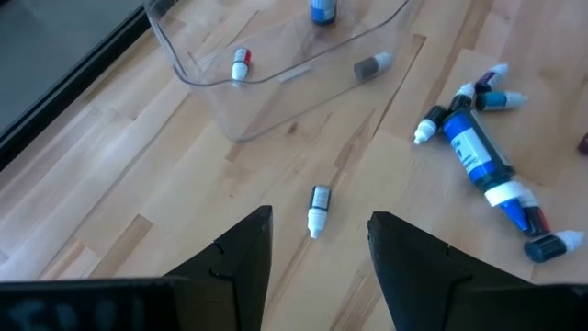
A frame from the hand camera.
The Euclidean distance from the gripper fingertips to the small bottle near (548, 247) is 24.7 cm.
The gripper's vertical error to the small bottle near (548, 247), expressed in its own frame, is 9.1 cm down.
